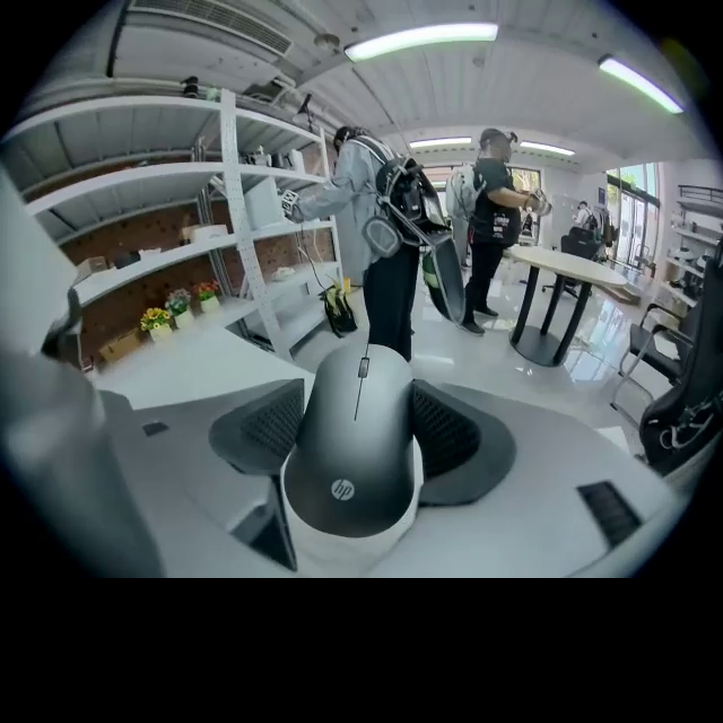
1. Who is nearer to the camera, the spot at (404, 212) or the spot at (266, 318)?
The spot at (404, 212) is closest.
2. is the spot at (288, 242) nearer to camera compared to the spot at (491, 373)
No.
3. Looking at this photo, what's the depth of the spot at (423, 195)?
Roughly 700 mm.
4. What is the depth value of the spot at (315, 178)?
It's about 1368 mm away.
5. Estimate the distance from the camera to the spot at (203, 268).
Looks like 1125 mm.
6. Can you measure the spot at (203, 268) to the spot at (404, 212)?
Just about 1548 mm.
